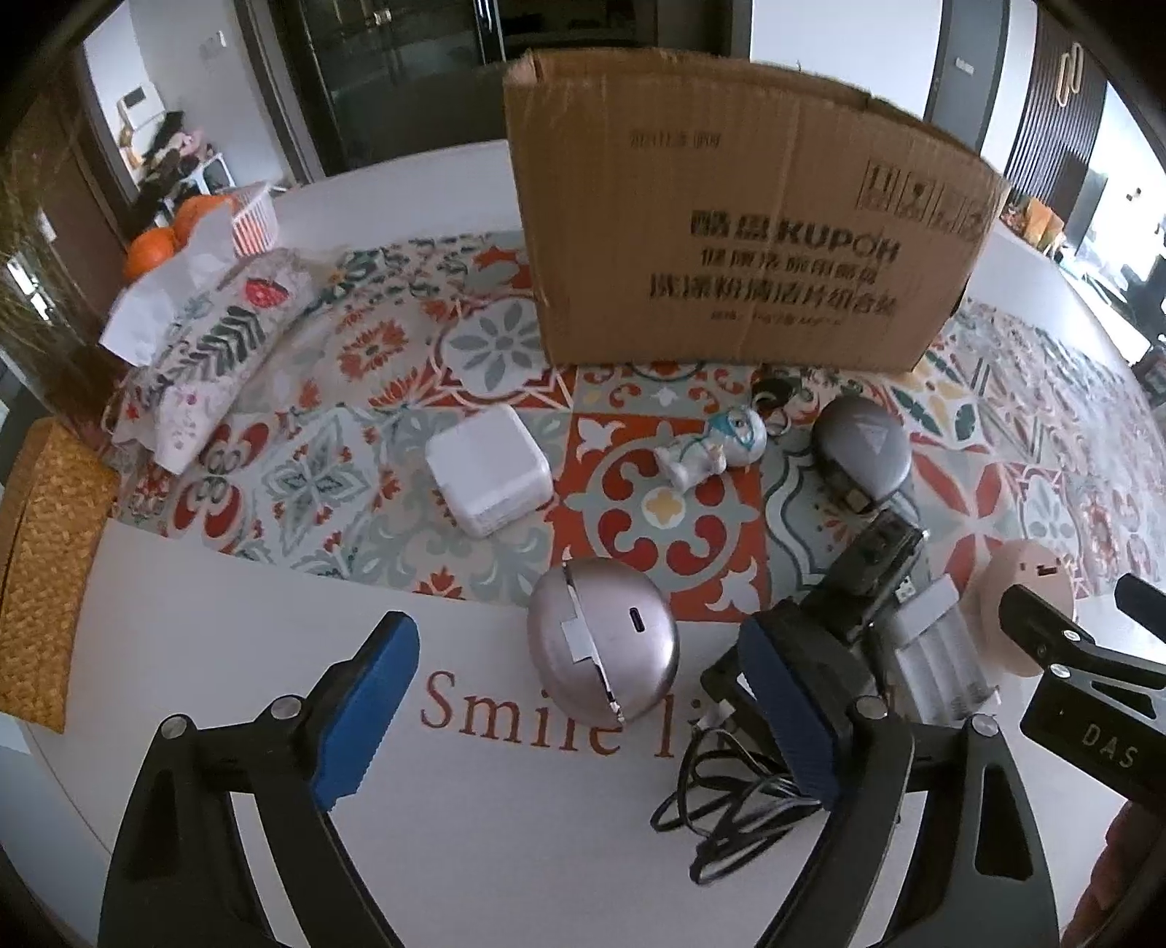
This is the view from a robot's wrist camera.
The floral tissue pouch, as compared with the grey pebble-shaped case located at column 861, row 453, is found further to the left in the image.
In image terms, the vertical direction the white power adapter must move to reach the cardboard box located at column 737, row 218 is up.
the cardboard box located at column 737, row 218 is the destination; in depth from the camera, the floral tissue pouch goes closer
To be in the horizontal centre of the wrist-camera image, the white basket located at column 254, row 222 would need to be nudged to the right.
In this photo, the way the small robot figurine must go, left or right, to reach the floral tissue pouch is left.
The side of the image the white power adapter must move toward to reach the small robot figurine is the right.
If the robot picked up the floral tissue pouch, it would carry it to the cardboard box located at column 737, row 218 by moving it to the right in the frame.
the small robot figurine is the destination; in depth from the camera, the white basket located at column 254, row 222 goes closer
